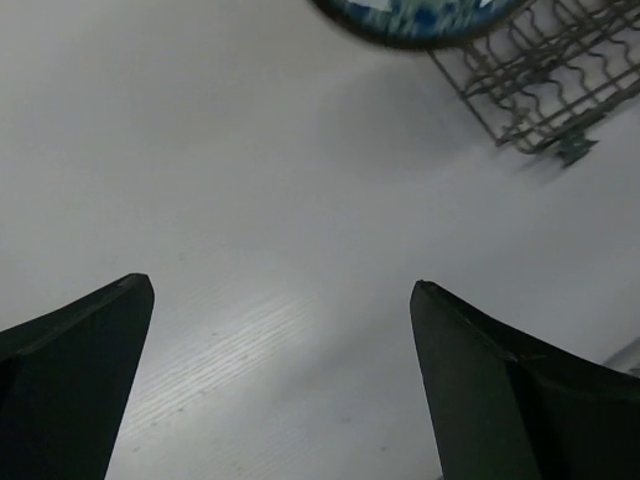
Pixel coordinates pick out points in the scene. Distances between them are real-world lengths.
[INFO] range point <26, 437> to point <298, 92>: 0.459 meters.
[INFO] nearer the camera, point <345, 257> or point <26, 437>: Point <26, 437>.
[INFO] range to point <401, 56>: 0.512 meters.
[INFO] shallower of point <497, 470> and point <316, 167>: Point <497, 470>.
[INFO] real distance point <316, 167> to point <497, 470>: 0.414 meters.
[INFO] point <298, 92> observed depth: 0.501 meters.
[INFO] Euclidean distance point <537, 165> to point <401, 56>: 0.178 meters.
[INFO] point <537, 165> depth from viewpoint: 0.490 meters.
